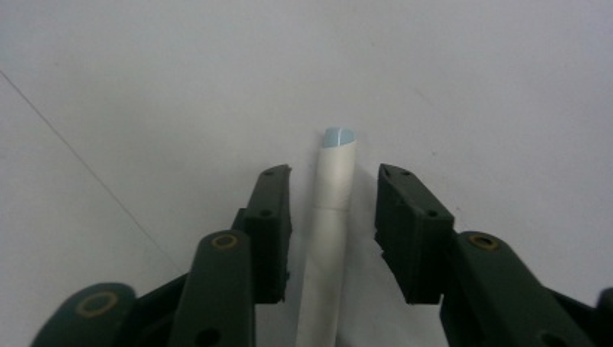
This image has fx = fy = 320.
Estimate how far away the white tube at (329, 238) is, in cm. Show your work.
Real span ≈ 1.1 cm
Edges: (311, 236), (344, 240)
Span in the image = √((344 − 311)² + (240 − 236)²) = 33 px
Depth = focal length × real span / span in the image = 320 × 1.1 / 33 = 10.7 cm
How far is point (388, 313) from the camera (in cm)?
11.0
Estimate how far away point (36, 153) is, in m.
0.12
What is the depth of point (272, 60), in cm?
12.2
